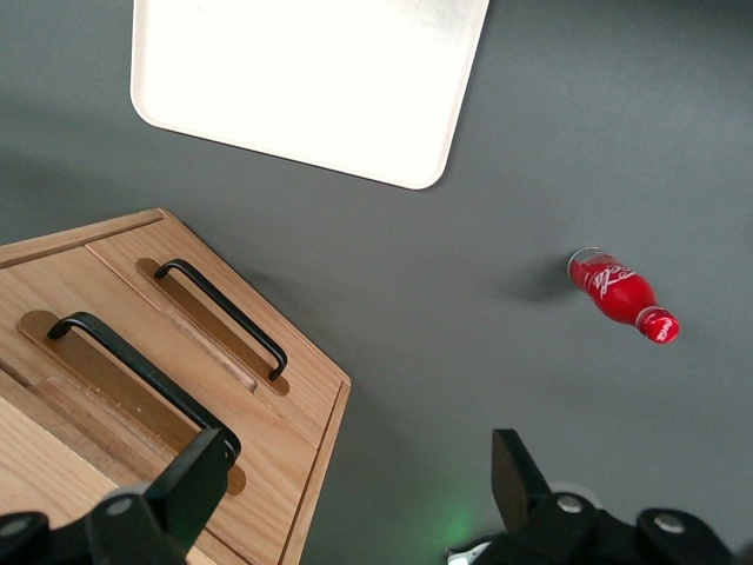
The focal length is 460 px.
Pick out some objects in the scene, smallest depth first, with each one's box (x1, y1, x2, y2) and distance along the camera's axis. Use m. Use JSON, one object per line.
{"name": "wooden drawer cabinet", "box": [0, 210, 349, 564], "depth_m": 0.317}
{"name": "red soda bottle", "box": [568, 247, 680, 344], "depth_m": 0.437}
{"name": "white tray", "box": [131, 0, 488, 190], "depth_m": 0.519}

